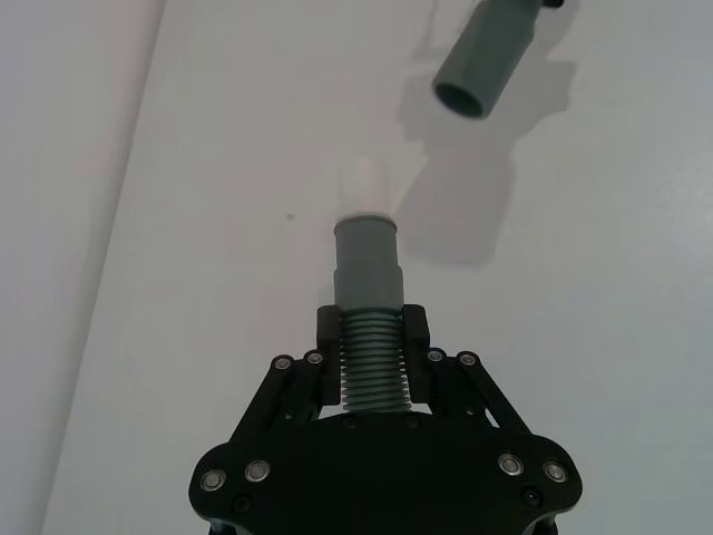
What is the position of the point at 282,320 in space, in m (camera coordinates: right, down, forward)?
(-0.045, 0.031, 0.270)

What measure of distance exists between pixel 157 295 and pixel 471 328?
20.9 cm

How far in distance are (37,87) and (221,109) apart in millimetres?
154

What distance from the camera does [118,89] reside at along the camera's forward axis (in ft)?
1.30

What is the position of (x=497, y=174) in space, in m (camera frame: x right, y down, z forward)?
(0.088, -0.059, 0.270)

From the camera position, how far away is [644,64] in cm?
27.9

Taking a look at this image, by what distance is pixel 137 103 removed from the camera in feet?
1.26

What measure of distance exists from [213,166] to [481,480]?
298 mm

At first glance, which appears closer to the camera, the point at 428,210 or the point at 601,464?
the point at 601,464

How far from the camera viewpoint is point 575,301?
0.23 metres

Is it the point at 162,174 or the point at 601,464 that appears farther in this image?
the point at 162,174

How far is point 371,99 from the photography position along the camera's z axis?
0.32 metres

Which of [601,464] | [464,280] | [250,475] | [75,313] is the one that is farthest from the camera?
[75,313]

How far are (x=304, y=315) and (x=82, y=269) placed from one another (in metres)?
0.19

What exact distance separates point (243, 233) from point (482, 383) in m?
0.21

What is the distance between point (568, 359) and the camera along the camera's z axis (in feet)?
0.73

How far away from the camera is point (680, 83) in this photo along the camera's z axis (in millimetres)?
270

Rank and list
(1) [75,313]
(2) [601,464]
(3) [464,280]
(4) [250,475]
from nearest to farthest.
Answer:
(4) [250,475], (2) [601,464], (3) [464,280], (1) [75,313]

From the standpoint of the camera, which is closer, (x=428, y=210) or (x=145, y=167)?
(x=428, y=210)

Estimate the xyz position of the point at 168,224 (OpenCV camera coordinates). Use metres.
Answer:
(-0.137, -0.033, 0.320)

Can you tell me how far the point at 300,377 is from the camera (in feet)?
0.46

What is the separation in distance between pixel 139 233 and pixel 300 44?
7.76 inches

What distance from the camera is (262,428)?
118mm
